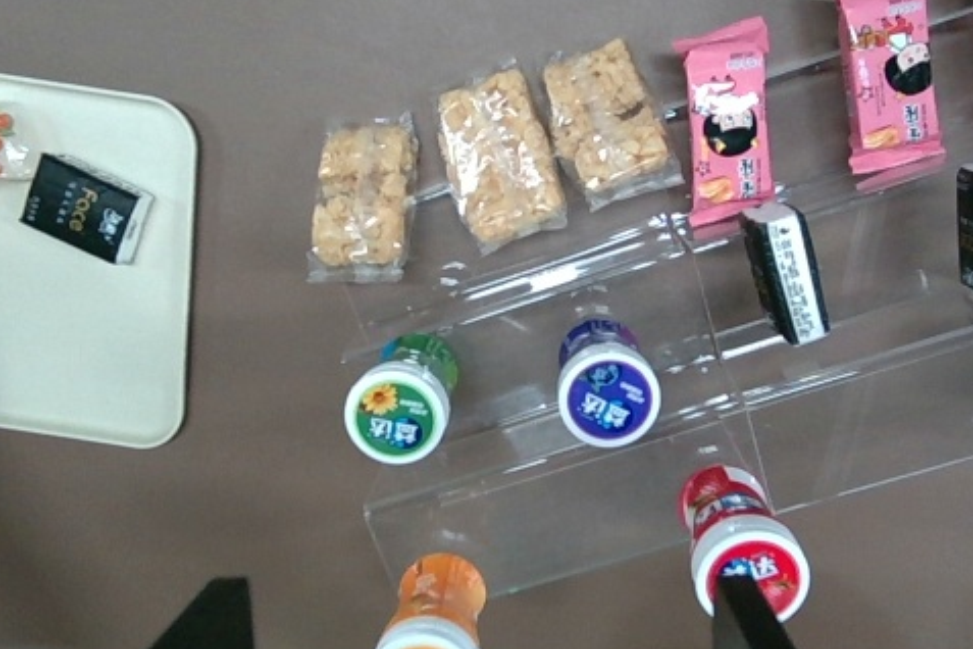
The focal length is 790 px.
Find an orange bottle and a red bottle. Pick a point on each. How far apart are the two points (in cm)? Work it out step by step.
Orange bottle: at (429, 639), depth ≈ 38.7 cm
Red bottle: at (751, 558), depth ≈ 37.7 cm
Gap in the image plane ≈ 16.2 cm
Depth gap = 38.7 − 37.7 = 1.0 cm
Straight-line distance = √(gap in the image plane² + depth gap²) = √(16.2² + 1.0²) = 16.2 cm
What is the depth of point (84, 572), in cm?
63.9
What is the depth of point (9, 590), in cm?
64.3
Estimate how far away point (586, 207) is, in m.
0.564
